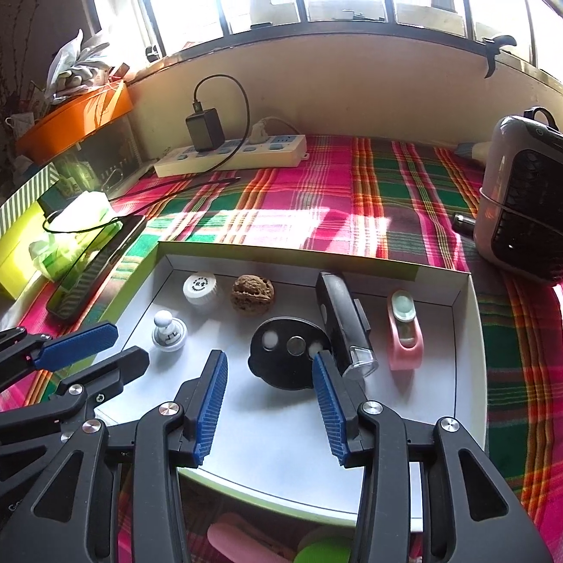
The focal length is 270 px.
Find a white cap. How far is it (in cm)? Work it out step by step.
Location: (201, 287)
Edge pixels: (200, 274), (200, 311)
Span in the image = 311 - 274 = 37 px
Physical span: about 2.7 cm
Depth = focal length * physical span / span in the image = 270 * 2.7 / 37 = 19.7 cm
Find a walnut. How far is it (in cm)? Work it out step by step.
Location: (253, 292)
Edge pixels: (232, 289), (274, 300)
Span in the image = sqrt((274 - 232)^2 + (300 - 289)^2) = 43 px
Physical span: about 3.0 cm
Depth = focal length * physical span / span in the image = 270 * 3.0 / 43 = 18.8 cm
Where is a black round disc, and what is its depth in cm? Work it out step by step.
Location: (289, 357)
Edge pixels: (271, 386), (302, 319)
Span in the image = sqrt((302 - 271)^2 + (386 - 319)^2) = 74 px
Physical span: about 4.3 cm
Depth = focal length * physical span / span in the image = 270 * 4.3 / 74 = 15.7 cm
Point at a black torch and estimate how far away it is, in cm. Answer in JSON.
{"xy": [341, 321], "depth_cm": 14.2}
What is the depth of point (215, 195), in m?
0.324
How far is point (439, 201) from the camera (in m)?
0.246
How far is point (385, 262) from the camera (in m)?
0.156
